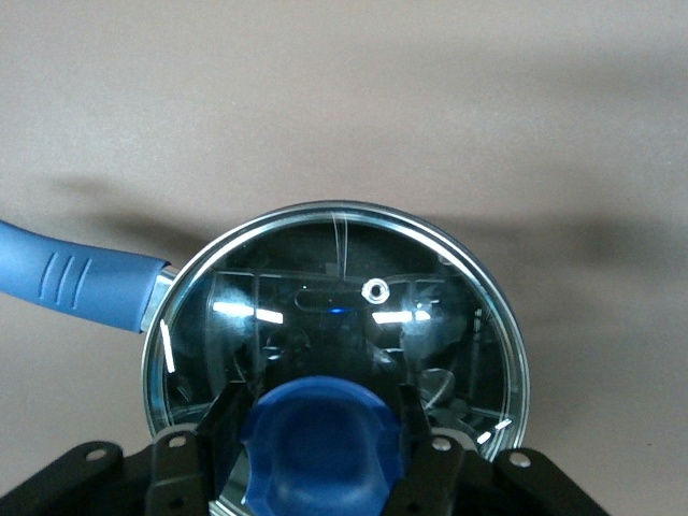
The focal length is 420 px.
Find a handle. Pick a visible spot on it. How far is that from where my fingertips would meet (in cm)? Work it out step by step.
Where the fingertips would meet: pixel (321, 420), depth ~ 16.4 cm
Handle: pixel (94, 284), depth ~ 18.4 cm
Ahead = object depth - fingertip depth = 18.4 - 16.4 = 2.0 cm
Right of the fingertips ~ -10.2 cm
Down from the fingertips ~ -5.3 cm
Distance = sqrt(ahead**2 + right**2 + down**2) = sqrt(2.0**2 + (-10.2)**2 + (-5.3)**2) = 11.7 cm
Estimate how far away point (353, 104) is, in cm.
24.8
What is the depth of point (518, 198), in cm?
25.2
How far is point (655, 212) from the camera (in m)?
0.251
